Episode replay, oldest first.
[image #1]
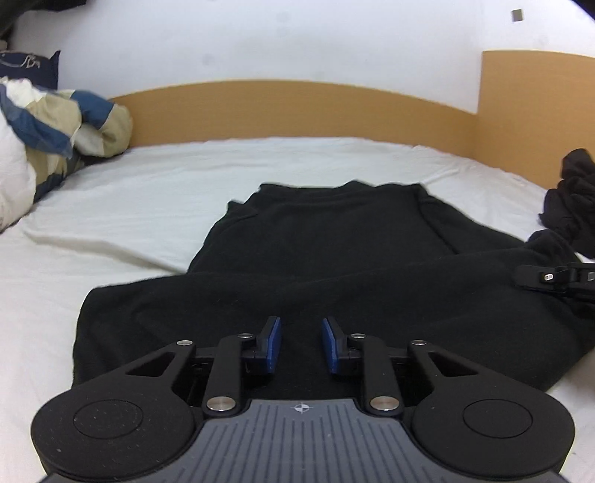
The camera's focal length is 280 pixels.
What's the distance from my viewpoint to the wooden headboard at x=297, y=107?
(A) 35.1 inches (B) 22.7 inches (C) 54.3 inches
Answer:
(A)
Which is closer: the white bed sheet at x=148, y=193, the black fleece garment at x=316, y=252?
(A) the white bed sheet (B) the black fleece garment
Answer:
(B)
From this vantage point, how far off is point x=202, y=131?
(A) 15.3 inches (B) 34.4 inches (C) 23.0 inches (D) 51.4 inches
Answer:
(B)
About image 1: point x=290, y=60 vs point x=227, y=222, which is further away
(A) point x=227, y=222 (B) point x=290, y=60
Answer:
(B)
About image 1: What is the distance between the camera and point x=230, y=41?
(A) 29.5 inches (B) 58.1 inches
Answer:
(A)
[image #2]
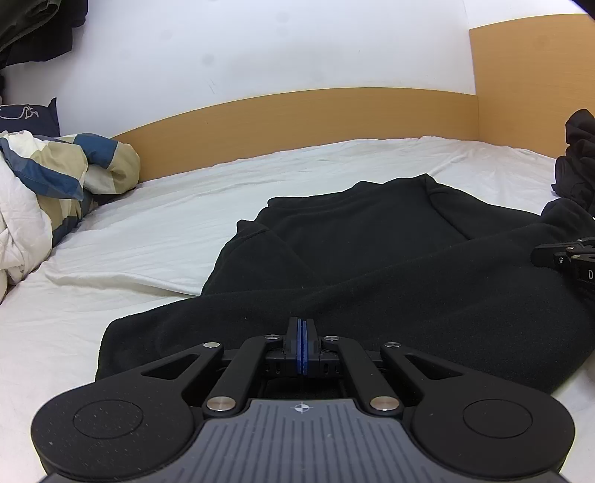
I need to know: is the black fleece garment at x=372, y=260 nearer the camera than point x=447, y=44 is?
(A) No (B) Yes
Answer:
(B)
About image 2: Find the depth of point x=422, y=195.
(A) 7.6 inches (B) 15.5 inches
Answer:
(B)
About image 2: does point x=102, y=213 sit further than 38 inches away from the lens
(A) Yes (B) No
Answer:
(B)
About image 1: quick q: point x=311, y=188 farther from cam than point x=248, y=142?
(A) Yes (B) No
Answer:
(B)
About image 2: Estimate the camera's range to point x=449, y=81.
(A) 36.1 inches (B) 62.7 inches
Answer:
(A)
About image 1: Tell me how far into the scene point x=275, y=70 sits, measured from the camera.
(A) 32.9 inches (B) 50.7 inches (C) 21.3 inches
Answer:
(A)
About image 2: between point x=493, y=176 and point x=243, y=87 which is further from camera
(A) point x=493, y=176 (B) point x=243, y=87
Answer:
(B)
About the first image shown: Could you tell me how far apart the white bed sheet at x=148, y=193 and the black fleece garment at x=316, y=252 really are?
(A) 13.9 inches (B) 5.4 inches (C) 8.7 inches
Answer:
(A)
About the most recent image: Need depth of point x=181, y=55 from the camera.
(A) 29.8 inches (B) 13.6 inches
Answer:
(A)
